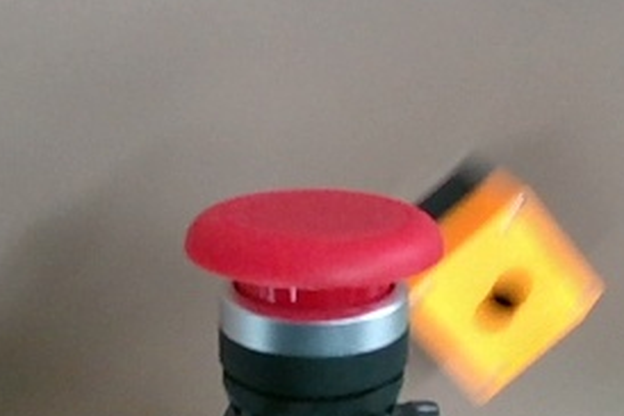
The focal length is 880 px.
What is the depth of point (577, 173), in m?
0.491
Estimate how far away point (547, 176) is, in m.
0.487
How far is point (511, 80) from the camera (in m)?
0.460
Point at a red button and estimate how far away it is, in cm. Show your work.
Location: (310, 255)
Edge pixels: (187, 254), (440, 254)
Span in the image = 440 - 187 = 253 px
Physical span ≈ 3.9 cm
Distance from the camera = focal length × physical span / span in the image = 880 × 3.9 / 253 = 13.6 cm
